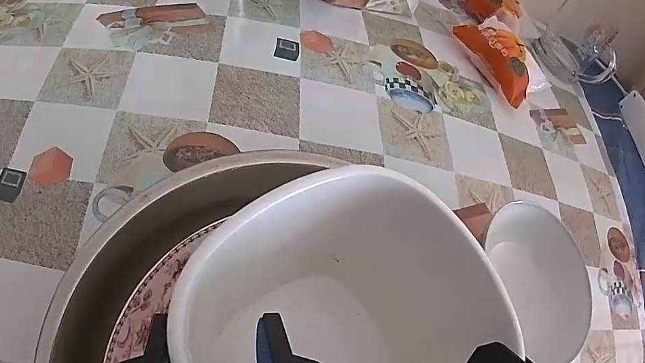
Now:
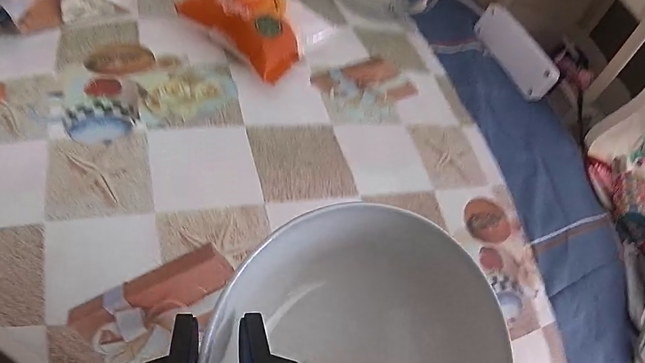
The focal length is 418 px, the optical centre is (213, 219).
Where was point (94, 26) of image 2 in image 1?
[386, 18]
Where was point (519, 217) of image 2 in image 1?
[635, 249]
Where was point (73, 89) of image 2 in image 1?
[387, 63]
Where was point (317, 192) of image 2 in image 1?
[537, 190]
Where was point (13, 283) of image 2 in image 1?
hidden
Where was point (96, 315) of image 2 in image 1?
hidden
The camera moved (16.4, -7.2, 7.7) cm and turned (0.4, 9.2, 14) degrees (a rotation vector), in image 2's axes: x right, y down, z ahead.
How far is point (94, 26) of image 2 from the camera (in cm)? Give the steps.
Match in image 1: (386, 18)
Lens distortion: too large to triangulate
Depth ≈ 31.6 cm
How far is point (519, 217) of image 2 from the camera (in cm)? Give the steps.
Match in image 1: (635, 249)
Lens distortion: too large to triangulate
Depth ≈ 28.1 cm
